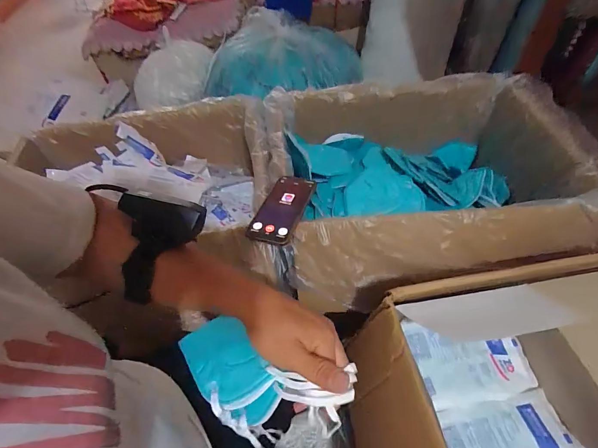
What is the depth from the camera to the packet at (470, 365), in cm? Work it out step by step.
Edge pixels: (402, 322), (537, 386)
Actual size parallel to the image plane ≈ 22.3 cm
Size in pixels = √((537 - 402)² + (386 - 322)²) = 149 px
Focal length ≈ 330 px
Depth = focal length · actual size / size in pixels = 330 · 22.3 / 149 = 49.4 cm
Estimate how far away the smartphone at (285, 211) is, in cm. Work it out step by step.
Edge pixels: (299, 177), (264, 242)
Actual size parallel to the image plane ≈ 12.7 cm
Size in pixels = √((299 - 264)² + (242 - 177)²) = 74 px
Depth = focal length · actual size / size in pixels = 330 · 12.7 / 74 = 56.6 cm
